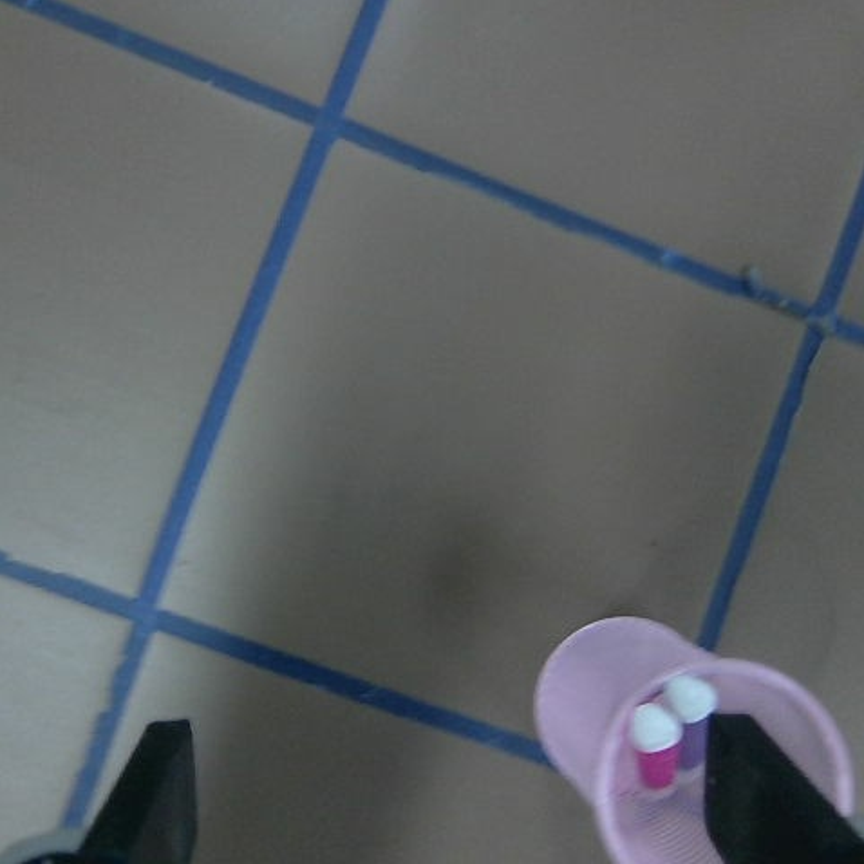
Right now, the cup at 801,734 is 18.7 cm from the gripper tips.
